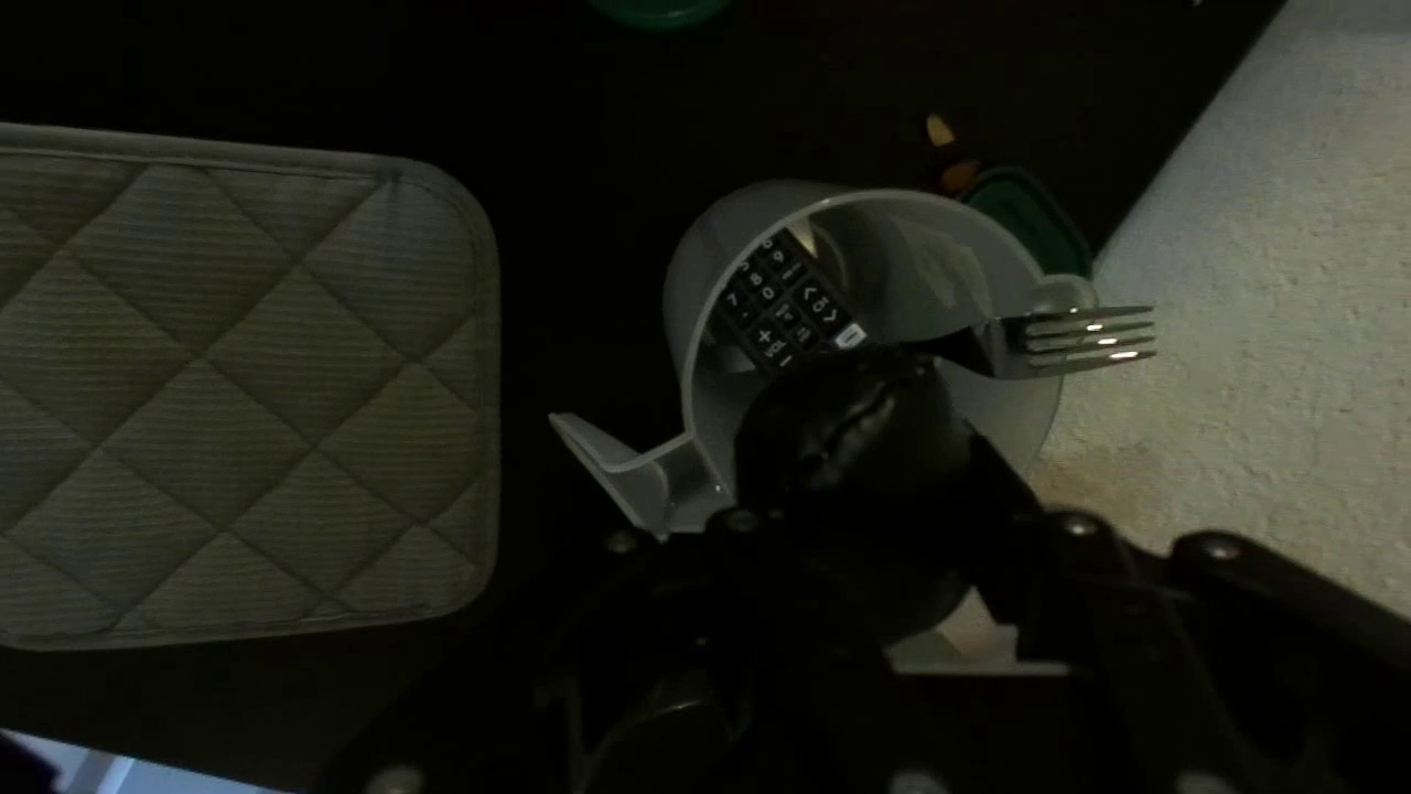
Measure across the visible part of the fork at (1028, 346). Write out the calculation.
True size ≈ 2.1 cm
Endpoints: (1025, 315), (1032, 377)
Apparent size = sqrt((1032 - 1025)^2 + (377 - 315)^2) = 62 px
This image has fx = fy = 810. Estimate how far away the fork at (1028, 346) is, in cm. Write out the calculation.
Depth = focal length * true size / apparent size = 810 * 2.1 / 62 = 27.4 cm
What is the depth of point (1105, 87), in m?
0.367
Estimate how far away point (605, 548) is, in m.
0.117
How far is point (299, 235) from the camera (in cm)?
29.8
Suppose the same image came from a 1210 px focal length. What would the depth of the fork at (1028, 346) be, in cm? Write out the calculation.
Depth = focal length * true size / apparent size = 1210 * 2.1 / 62 = 41.0 cm
